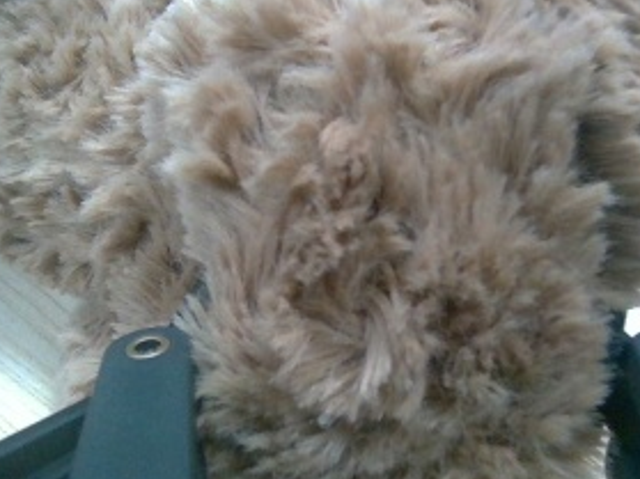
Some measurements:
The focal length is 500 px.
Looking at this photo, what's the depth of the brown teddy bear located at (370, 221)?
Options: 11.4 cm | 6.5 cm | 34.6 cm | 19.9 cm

6.5 cm

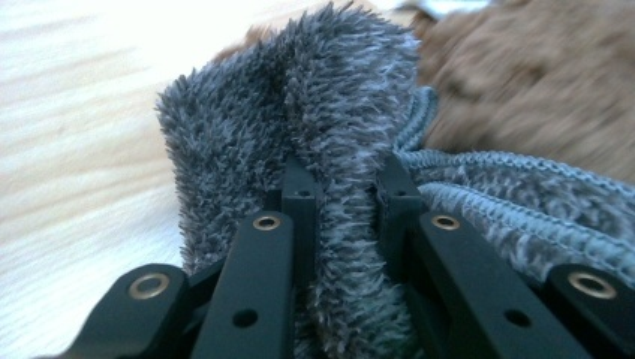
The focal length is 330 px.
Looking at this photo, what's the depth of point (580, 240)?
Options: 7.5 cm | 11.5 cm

7.5 cm

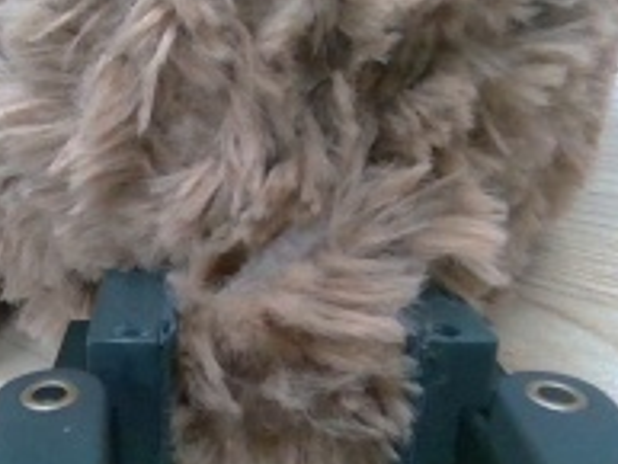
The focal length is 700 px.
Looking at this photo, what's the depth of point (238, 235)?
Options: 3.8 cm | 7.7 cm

7.7 cm

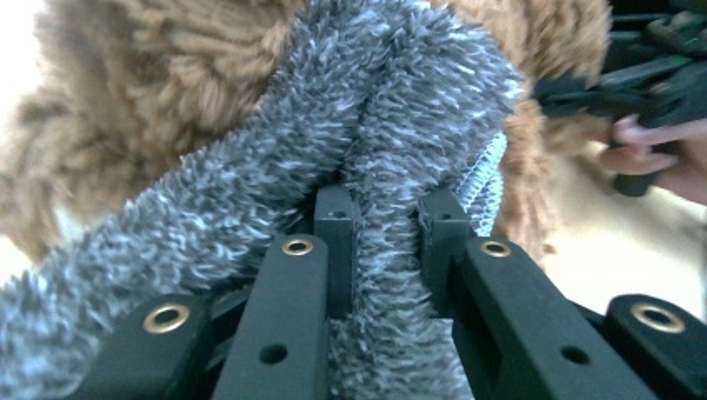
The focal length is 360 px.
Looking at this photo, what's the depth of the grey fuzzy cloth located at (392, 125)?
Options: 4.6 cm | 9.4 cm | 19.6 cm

9.4 cm

